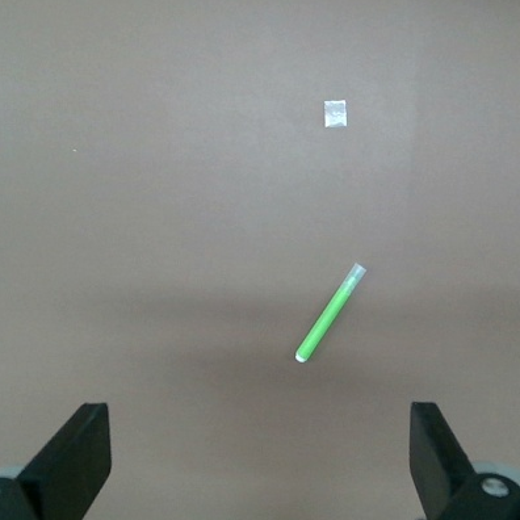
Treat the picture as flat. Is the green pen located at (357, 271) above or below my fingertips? above
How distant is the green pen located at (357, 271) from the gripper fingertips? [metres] 0.433 meters
